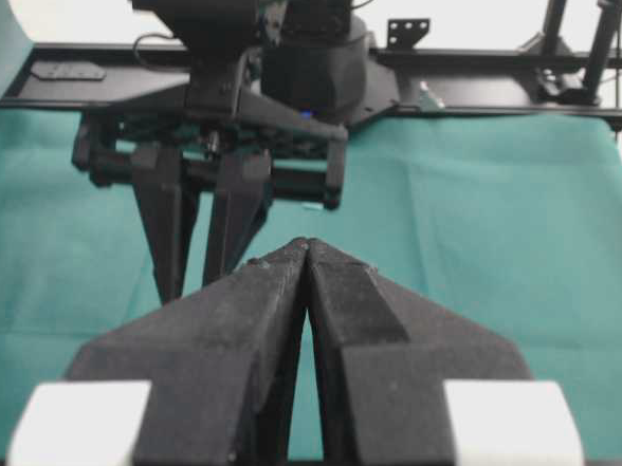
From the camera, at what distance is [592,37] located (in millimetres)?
781

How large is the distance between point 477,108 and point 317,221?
10.37 inches

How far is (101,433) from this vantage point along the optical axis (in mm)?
52

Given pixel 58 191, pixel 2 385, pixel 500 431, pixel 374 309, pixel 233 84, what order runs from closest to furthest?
pixel 500 431 < pixel 374 309 < pixel 233 84 < pixel 2 385 < pixel 58 191

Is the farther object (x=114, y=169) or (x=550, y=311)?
(x=550, y=311)

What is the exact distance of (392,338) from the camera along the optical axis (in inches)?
2.56

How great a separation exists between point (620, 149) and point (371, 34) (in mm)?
297

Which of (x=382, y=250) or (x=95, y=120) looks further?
(x=382, y=250)

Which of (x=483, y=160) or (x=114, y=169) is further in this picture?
(x=483, y=160)

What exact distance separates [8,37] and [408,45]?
1.488ft

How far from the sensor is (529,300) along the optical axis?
49.3 cm

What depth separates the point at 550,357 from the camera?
0.453 meters

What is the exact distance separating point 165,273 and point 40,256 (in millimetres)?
255

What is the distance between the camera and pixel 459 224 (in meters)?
0.555

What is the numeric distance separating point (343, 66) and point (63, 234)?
12.42 inches

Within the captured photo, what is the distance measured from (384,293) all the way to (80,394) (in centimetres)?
4.0

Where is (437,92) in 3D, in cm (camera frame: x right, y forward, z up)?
(14.1, 75.3, 15.7)

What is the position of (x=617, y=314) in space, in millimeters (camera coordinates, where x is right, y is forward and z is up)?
(220, 486, -58)

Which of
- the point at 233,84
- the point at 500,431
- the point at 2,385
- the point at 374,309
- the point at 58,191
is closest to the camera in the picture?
the point at 500,431

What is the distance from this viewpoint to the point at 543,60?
82.4cm

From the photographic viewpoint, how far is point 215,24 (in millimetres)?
286

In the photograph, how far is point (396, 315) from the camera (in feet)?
0.240

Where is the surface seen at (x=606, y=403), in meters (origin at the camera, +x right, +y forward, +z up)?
(0.186, 0.426, -0.107)
